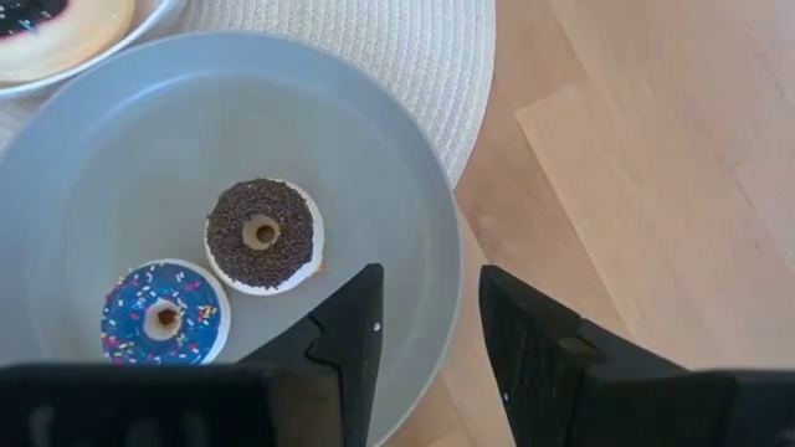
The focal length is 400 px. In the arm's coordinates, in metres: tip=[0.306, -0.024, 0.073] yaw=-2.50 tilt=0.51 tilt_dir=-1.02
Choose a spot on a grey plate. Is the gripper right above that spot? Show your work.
Grey plate: at (75, 186)
Spot straight below the gripper: (410, 285)
Offset right in the picture ≈ -0.149 m
Offset up in the picture ≈ 0.043 m
Picture right, in the arm's axes = (cos(yaw), sin(yaw)) = (cos(-2.50), sin(-2.50)) = (-0.801, -0.598)
Picture up, in the arm's axes = (-sin(yaw), cos(yaw)) = (0.598, -0.801)
Move = offset right · picture right + offset up · picture up = -0.149 · (-0.801, -0.598) + 0.043 · (0.598, -0.801) = (0.145, 0.055) m
Target = tip + move = (0.306, -0.024) + (0.145, 0.055) = (0.451, 0.031) m
Distance to move = √(0.145² + 0.055²) = 0.155 m
Lined up (within 0.02 m)? 0.155 ≥ 0.02, so no
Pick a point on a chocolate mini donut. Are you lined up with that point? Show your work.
Chocolate mini donut: at (261, 234)
Spot straight below the gripper: (410, 285)
Offset right in the picture ≈ -0.065 m
Offset up in the picture ≈ 0.022 m
Picture right, in the arm's axes = (cos(yaw), sin(yaw)) = (cos(-2.50), sin(-2.50)) = (-0.801, -0.598)
Picture up, in the arm's axes = (-sin(yaw), cos(yaw)) = (0.598, -0.801)
Move = offset right · picture right + offset up · picture up = -0.065 · (-0.801, -0.598) + 0.022 · (0.598, -0.801) = (0.065, 0.021) m
Target = tip + move = (0.306, -0.024) + (0.065, 0.021) = (0.371, -0.003) m
Distance to move = √(0.065² + 0.021²) = 0.068 m
Lined up (within 0.02 m)? 0.068 ≥ 0.02, so no
